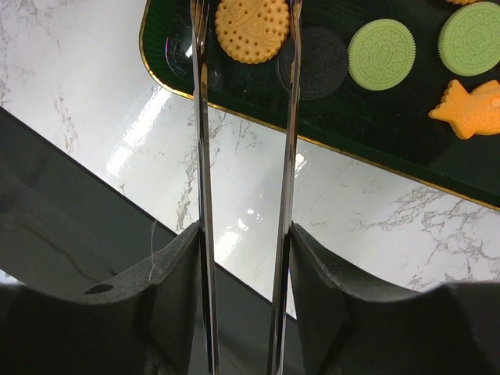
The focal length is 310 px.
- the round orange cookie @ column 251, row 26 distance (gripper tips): 0.132 m
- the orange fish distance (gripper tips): 0.177 m
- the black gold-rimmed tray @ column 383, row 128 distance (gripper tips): 0.138 m
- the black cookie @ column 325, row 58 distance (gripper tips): 0.126 m
